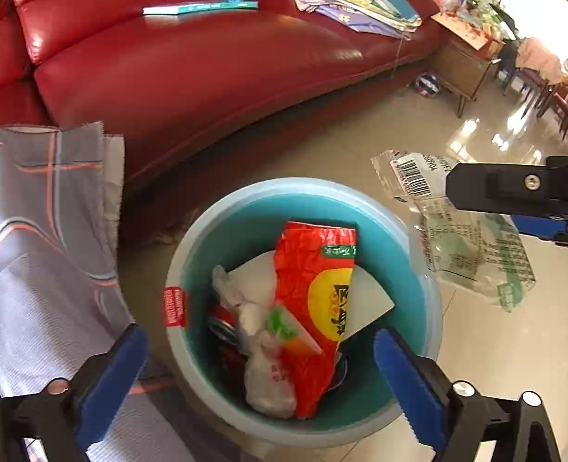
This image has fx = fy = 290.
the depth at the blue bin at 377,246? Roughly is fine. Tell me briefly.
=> Close to 29 cm.
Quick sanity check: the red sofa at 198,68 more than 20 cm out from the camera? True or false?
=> true
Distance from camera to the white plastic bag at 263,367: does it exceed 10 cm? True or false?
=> true
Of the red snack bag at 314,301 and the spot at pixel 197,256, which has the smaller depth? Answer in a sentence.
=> That would be the spot at pixel 197,256.
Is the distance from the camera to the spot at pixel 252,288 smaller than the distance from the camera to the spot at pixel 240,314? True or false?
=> false
